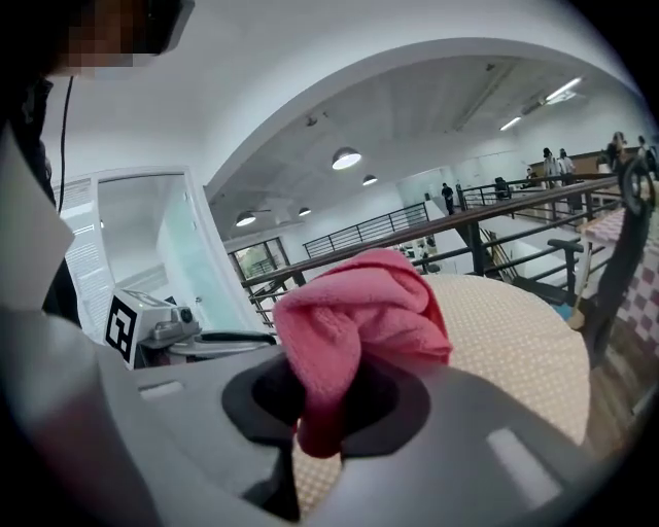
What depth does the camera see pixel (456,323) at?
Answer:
That's 401 millimetres.
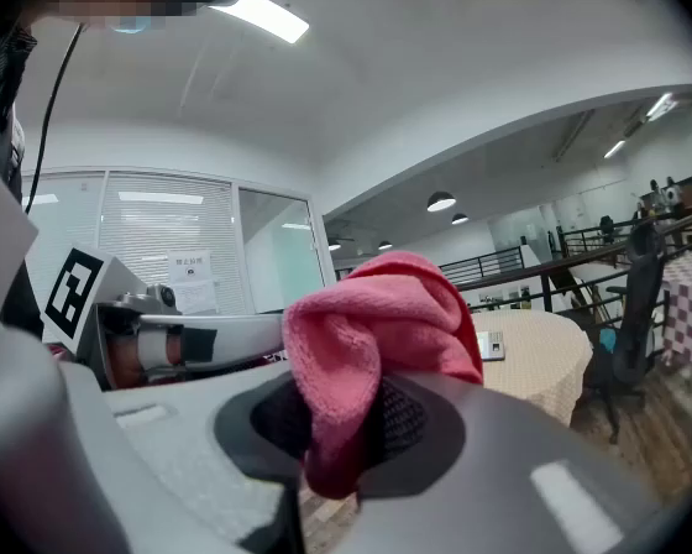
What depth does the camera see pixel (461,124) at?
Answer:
That's 1289 millimetres.
